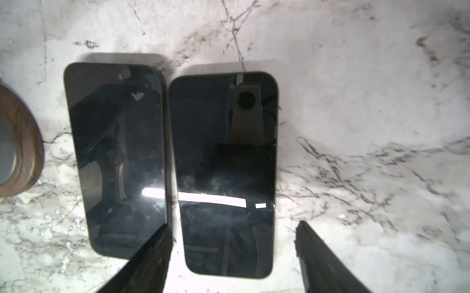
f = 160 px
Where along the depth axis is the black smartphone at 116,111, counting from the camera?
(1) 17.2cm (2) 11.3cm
(2)
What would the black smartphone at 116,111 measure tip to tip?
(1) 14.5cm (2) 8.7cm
(1)
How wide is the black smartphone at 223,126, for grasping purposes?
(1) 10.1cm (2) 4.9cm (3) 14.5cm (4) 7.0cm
(4)
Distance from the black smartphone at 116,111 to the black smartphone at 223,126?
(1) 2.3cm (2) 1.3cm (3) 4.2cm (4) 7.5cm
(4)
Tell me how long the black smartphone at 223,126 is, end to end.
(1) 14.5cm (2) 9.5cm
(1)
